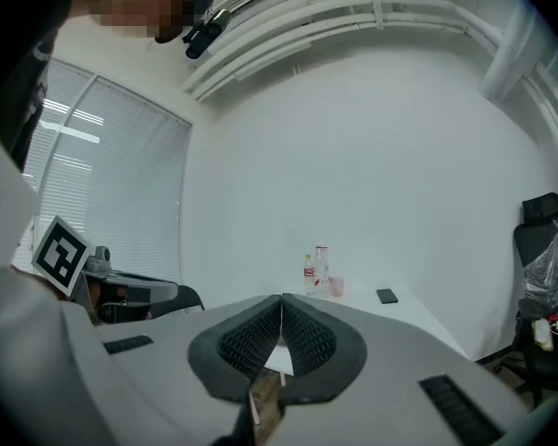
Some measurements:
Not the pixel distance, the real one: how far is point column 237, row 209 from point column 162, row 167?
A: 50 cm
B: 131 cm
C: 81 cm
C: 81 cm
Estimate how far point column 261, row 277 lies from point column 182, row 193 in the physical scene.
A: 218 cm
B: 103 cm
B: 103 cm
point column 261, row 277 vs point column 182, row 193, which is further away
A: point column 261, row 277
B: point column 182, row 193
B: point column 182, row 193
Would point column 400, row 295 be farther from the viewpoint than point column 304, row 334?
A: No
B: Yes
B: Yes
Give me the depth of point column 250, row 284.
A: 105 cm
B: 205 cm
A: 105 cm
What's the depth of point column 237, row 209 in this frame?
A: 61 cm
B: 116 cm
B: 116 cm
